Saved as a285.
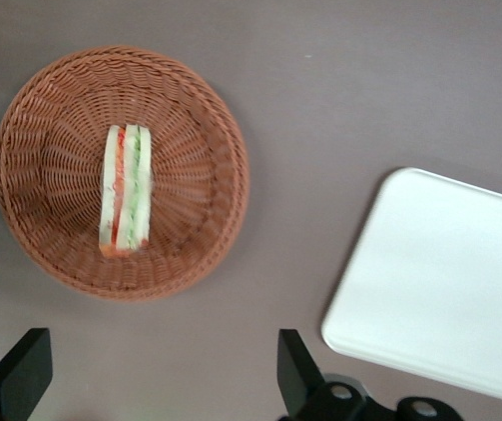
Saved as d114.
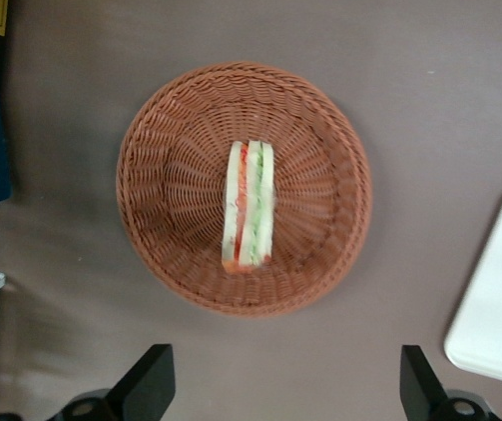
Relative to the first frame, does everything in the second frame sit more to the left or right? right
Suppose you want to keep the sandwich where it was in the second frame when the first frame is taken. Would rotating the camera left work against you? no
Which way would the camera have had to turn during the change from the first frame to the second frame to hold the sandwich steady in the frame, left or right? right
